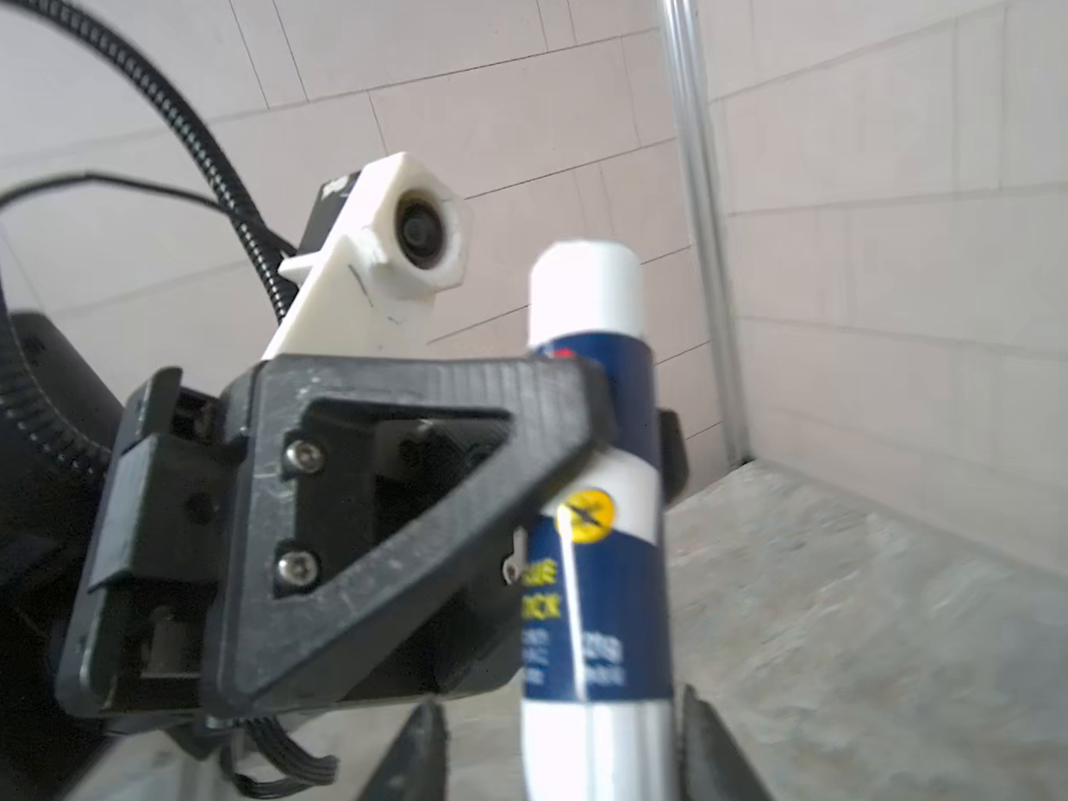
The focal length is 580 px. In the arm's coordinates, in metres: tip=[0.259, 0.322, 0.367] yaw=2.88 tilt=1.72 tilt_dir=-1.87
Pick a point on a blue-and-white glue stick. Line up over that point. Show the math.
Blue-and-white glue stick: at (595, 529)
Where the gripper would land: (553, 738)
Gap right in the picture ≈ 0.014 m
Gap up in the picture ≈ 0.009 m
Picture right, in the arm's axes = (cos(yaw), sin(yaw)) = (cos(2.88), sin(2.88)) = (-0.966, 0.259)
Picture up, in the arm's axes = (-sin(yaw), cos(yaw)) = (-0.259, -0.966)
Move = gap right × picture right + gap up × picture up = 0.014 × (-0.966, 0.259) + 0.009 × (-0.259, -0.966) = (-0.016, -0.005) m
New position = tip + move = (0.259, 0.322) + (-0.016, -0.005) = (0.243, 0.317) m
Distance to move = √((-0.016)² + (-0.005)²) = 0.017 m
Lined up before the move (within 0.02 m)? 0.017 < 0.02, so yes
